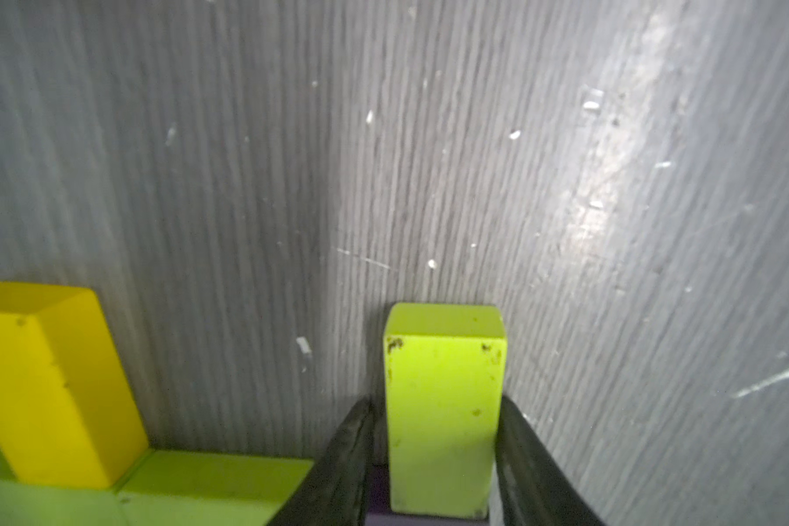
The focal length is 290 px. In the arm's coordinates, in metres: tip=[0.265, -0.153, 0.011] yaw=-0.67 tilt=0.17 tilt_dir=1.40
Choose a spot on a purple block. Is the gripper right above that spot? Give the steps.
Purple block: pixel (378, 477)
Where the gripper would land: (429, 419)
Error right in the image ~ -0.017 m
Error up in the image ~ -0.021 m
Image right, in the arm's axes = (cos(yaw), sin(yaw)) = (cos(-0.67), sin(-0.67)) = (0.784, -0.621)
Image up, in the arm's axes = (-sin(yaw), cos(yaw)) = (0.621, 0.784)
Move = error right * image right + error up * image up = -0.017 * (0.784, -0.621) + (-0.021) * (0.621, 0.784) = (-0.026, -0.006) m
Goal = tip + move = (0.265, -0.153) + (-0.026, -0.006) = (0.239, -0.159) m
Distance to move = sqrt((-0.026)**2 + (-0.006)**2) = 0.027 m
Lined up (within 0.02 m)? 0.027 >= 0.02, so no
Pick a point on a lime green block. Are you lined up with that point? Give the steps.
Lime green block: pixel (442, 342)
Where the gripper would land: (429, 419)
Error right in the image ~ 0.005 m
Error up in the image ~ 0.037 m
Image right, in the arm's axes = (cos(yaw), sin(yaw)) = (cos(-0.67), sin(-0.67)) = (0.784, -0.621)
Image up, in the arm's axes = (-sin(yaw), cos(yaw)) = (0.621, 0.784)
Move = error right * image right + error up * image up = 0.005 * (0.784, -0.621) + 0.037 * (0.621, 0.784) = (0.027, 0.026) m
Goal = tip + move = (0.265, -0.153) + (0.027, 0.026) = (0.292, -0.127) m
Distance to move = sqrt(0.027**2 + 0.026**2) = 0.037 m
Lined up (within 0.02 m)? 0.037 >= 0.02, so no
